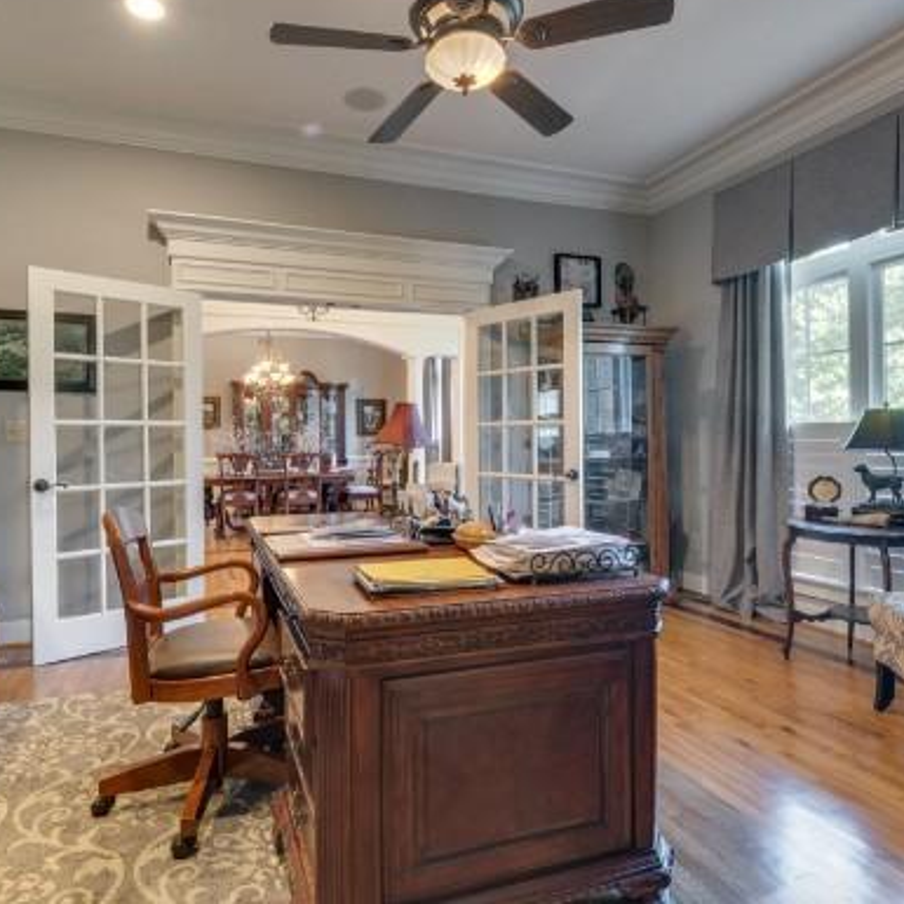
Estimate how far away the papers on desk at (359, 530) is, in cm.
208.5
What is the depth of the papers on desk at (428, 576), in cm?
142.7
